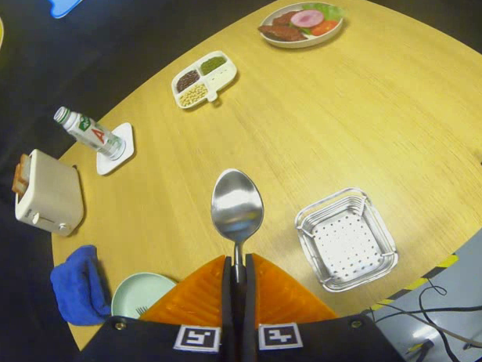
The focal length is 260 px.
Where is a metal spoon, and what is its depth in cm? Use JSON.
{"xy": [237, 210], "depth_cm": 14.6}
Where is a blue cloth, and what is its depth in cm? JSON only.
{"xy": [79, 286], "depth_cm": 35.7}
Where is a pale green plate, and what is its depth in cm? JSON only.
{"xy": [139, 292], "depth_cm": 36.4}
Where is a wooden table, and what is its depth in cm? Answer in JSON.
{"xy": [360, 117], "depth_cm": 37.6}
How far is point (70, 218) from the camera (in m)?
0.52
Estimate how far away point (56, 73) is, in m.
0.59
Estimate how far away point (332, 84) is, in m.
0.43
